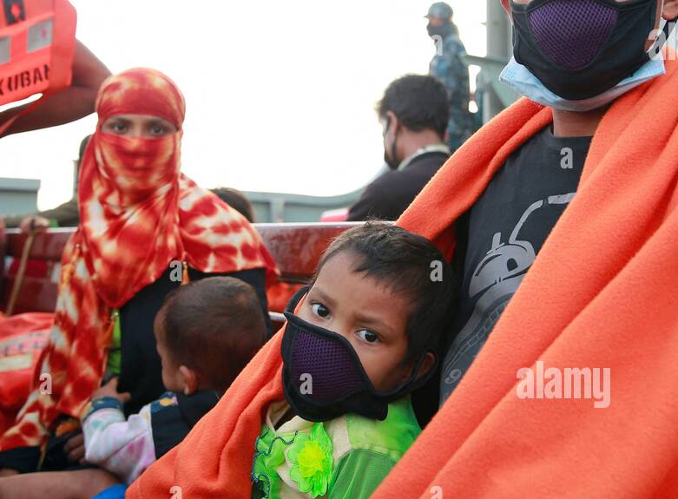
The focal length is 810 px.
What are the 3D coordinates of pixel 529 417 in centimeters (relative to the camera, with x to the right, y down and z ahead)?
(25, 22, 107)

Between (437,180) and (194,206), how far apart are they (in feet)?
5.23

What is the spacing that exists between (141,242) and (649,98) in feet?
6.24

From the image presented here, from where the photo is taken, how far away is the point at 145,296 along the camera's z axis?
2.76m

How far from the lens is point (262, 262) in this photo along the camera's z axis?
2972 millimetres

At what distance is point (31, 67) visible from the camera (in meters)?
2.54

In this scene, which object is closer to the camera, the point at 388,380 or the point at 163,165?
the point at 388,380

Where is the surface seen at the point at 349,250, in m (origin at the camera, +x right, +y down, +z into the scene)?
(0.02, 0.00, 1.56)

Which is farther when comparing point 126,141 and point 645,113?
point 126,141

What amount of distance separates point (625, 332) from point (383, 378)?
0.53 m

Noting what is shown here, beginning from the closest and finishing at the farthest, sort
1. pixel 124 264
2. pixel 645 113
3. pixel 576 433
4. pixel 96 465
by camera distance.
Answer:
pixel 576 433 < pixel 645 113 < pixel 96 465 < pixel 124 264

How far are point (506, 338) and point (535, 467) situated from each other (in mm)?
183

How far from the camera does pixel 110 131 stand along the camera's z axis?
2.86 m

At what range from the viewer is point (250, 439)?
156 cm

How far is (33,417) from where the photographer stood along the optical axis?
2670 millimetres

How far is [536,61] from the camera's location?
1.36m

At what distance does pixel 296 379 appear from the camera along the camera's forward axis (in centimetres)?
149

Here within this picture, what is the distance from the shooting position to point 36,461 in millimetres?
2585

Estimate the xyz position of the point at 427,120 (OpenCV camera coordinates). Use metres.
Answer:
(0.45, -0.66, 4.12)

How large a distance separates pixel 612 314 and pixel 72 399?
203cm

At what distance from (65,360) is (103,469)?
599mm

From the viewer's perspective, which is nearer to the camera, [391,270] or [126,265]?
[391,270]

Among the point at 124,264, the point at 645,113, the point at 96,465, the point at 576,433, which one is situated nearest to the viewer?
the point at 576,433
